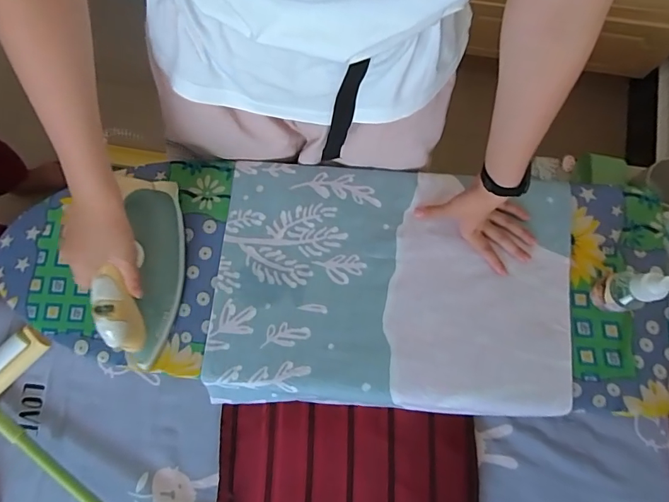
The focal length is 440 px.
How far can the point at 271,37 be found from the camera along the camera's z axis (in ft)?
1.203

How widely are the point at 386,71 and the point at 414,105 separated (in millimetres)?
62

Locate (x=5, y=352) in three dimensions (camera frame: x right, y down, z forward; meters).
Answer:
(-0.562, 0.174, 0.748)

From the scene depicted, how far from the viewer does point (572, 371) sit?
54.8 cm

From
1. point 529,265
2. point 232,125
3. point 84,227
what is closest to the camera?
point 84,227

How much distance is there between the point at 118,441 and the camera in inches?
29.61

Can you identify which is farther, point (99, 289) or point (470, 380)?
point (470, 380)

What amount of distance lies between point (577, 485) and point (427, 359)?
37.4 centimetres

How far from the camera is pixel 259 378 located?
559mm

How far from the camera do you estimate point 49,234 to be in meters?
0.609

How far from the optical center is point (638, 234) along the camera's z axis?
58.4 centimetres

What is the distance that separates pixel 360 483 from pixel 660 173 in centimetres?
71.4

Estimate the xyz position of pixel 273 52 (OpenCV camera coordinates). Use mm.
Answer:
(-55, -183, 402)

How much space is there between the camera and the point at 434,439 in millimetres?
682

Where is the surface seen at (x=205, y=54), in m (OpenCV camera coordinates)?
(-0.123, -0.189, 0.420)

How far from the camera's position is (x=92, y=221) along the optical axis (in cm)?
45.2

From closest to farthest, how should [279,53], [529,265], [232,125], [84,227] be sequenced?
1. [279,53]
2. [84,227]
3. [232,125]
4. [529,265]

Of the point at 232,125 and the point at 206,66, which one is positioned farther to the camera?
the point at 232,125

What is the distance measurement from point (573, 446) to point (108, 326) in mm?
719

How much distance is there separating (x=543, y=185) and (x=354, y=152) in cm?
27.5

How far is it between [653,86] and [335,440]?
4.276 feet

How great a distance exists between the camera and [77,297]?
588mm

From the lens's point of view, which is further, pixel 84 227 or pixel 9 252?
pixel 9 252
